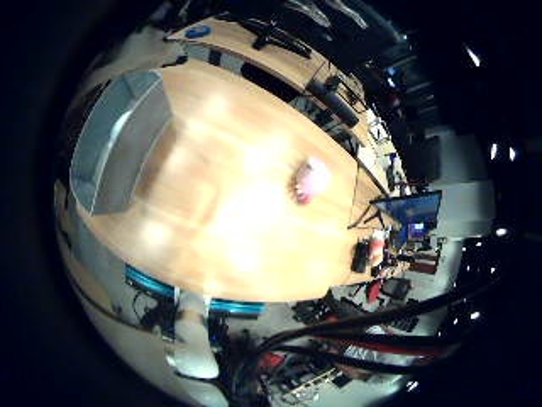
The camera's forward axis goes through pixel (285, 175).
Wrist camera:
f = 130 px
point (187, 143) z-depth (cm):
30
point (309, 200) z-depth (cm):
45
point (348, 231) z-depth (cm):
65
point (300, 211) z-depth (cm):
45
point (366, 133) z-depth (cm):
64
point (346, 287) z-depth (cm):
170
